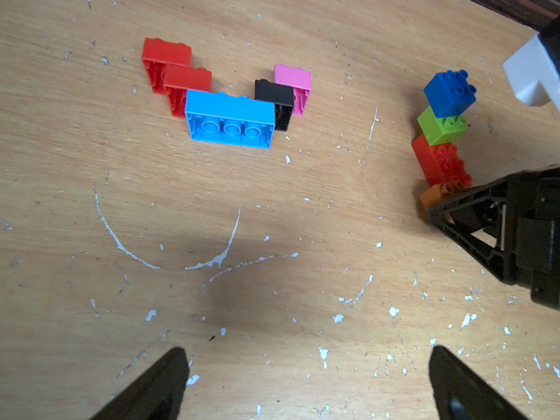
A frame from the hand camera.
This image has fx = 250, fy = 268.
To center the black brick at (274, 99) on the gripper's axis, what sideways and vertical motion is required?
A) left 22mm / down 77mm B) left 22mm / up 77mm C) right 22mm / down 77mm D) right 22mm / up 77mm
B
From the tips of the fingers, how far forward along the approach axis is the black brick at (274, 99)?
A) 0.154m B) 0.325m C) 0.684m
A
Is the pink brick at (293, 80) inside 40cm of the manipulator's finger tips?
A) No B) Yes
B
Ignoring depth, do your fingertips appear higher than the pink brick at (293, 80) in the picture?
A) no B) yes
A
